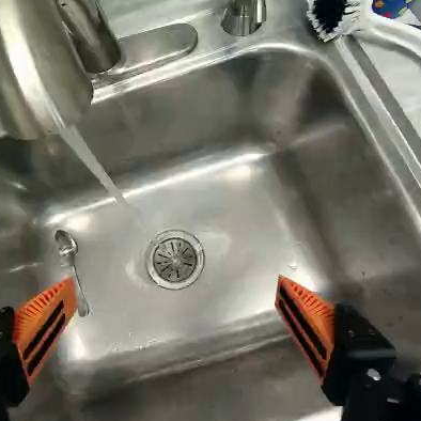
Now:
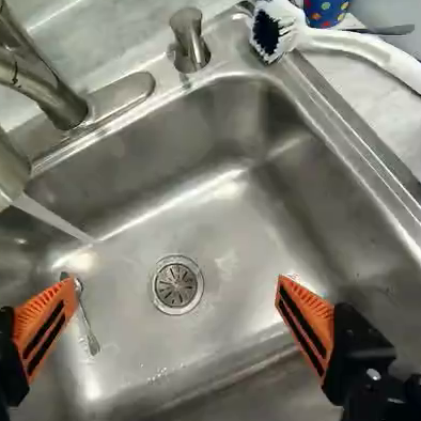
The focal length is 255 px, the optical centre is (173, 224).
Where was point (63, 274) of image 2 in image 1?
[59, 232]
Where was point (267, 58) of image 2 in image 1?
[323, 36]
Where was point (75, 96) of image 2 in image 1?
[110, 36]
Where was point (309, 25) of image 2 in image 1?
[373, 10]
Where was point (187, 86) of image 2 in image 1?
[232, 49]
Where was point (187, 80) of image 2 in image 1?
[233, 44]
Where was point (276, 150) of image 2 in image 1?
[303, 138]
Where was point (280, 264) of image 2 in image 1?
[283, 255]
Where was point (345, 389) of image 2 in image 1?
on the gripper
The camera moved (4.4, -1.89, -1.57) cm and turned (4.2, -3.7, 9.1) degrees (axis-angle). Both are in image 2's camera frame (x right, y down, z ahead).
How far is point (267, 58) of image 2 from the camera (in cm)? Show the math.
Same point in image 1: (323, 36)
Lens distortion: too large to triangulate
Estimated depth ≈ 32.6 cm
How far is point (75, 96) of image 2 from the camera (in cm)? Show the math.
Same point in image 1: (110, 36)
Lens distortion: small
Corrected for the turn = (110, 36) rotated by (-4.2, 3.7, -9.1) degrees = (104, 76)
Parallax in x = 104 - 75 = 29 px
Pixels from centre = 104 - 173 = -69 px
Depth = (focal length · move right - pixels from centre · move ahead) / parallax = (255 · 4.4 - (-69) · (-1.57)) / 29 = (1122 - 108.33) / 29 = 1013.67 / 29 = 35.0 cm
